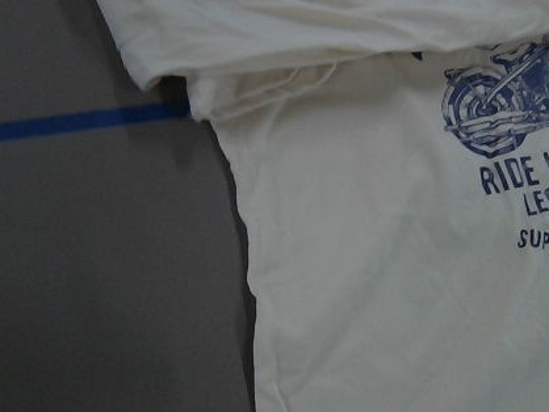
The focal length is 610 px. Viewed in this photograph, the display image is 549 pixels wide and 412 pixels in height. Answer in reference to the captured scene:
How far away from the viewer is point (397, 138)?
315mm

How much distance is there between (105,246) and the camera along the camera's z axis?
0.866 feet

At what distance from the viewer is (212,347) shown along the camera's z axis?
0.268m

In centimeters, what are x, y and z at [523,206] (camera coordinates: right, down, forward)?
(13.4, 0.0, 32.9)

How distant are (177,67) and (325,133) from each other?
0.261 feet

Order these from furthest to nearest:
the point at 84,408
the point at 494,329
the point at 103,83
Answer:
the point at 494,329 > the point at 103,83 > the point at 84,408

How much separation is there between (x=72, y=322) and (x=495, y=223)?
0.216m

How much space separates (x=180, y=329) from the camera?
26.6 centimetres

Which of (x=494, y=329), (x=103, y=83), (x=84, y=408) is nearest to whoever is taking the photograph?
(x=84, y=408)

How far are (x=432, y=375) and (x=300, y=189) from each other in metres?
0.111

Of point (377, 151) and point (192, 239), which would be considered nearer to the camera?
point (192, 239)

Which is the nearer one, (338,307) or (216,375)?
(216,375)

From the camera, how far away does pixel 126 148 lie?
0.273 meters

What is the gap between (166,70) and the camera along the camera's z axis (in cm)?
27.3

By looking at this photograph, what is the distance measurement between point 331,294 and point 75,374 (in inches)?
4.68

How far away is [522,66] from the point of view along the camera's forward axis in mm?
339

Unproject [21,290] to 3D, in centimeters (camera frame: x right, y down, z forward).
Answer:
(-10.6, 3.6, 25.6)

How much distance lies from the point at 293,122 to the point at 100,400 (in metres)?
0.155

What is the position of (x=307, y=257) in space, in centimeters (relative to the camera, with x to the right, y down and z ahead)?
(1.6, 2.5, 29.2)

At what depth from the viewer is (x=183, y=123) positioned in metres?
0.281

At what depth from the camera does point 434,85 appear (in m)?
0.325

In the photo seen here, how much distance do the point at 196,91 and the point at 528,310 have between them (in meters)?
0.200

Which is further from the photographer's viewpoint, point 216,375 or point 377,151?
point 377,151
